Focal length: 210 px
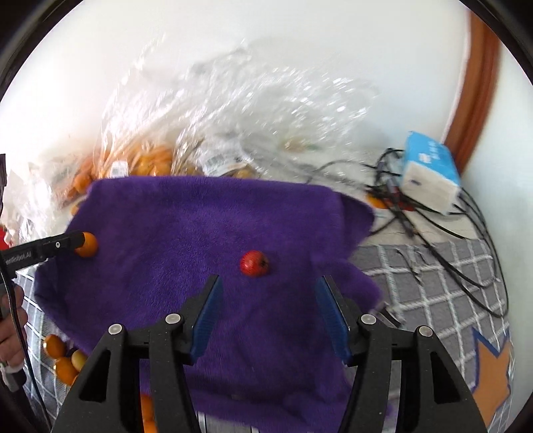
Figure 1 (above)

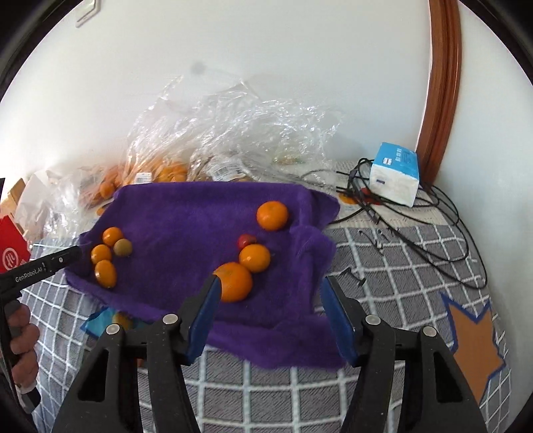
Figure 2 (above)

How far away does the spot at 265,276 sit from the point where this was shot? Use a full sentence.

From the viewpoint of this photo, the spot at 265,276 is 21.9 cm away.

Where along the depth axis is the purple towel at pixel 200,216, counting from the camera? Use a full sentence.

Along the camera's viewing axis, the purple towel at pixel 200,216 is 29.0 cm out.

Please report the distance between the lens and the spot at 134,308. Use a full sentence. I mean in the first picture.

The range from the camera to the spot at 134,308 is 15.2 cm.

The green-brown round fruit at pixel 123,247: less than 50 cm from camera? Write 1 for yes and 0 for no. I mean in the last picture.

1

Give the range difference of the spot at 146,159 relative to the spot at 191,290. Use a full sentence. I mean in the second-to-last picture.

The depth offset of the spot at 146,159 relative to the spot at 191,290 is 8.7 cm.

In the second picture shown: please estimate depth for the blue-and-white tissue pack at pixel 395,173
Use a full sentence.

Relative to the camera, the blue-and-white tissue pack at pixel 395,173 sits at a depth of 28.0 cm.

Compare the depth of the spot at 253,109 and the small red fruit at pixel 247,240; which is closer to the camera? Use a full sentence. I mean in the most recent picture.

Between the spot at 253,109 and the small red fruit at pixel 247,240, the one that comes first in depth is the small red fruit at pixel 247,240.

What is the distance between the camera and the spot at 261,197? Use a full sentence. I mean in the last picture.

From the lens, the spot at 261,197 is about 28.7 cm away.

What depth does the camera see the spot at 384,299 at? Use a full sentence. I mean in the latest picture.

The range from the camera to the spot at 384,299 is 18.9 cm.

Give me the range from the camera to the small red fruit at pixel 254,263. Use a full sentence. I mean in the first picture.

Along the camera's viewing axis, the small red fruit at pixel 254,263 is 16.3 cm out.

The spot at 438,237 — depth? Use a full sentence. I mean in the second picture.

The range from the camera to the spot at 438,237 is 24.6 cm.

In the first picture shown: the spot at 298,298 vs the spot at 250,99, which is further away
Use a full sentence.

Checking the spot at 298,298 against the spot at 250,99, the farther from the camera turns out to be the spot at 250,99.

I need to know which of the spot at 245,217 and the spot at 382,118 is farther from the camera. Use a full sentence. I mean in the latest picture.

Checking the spot at 245,217 against the spot at 382,118, the farther from the camera turns out to be the spot at 382,118.

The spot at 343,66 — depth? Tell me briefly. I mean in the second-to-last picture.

The depth of the spot at 343,66 is 23.3 cm.

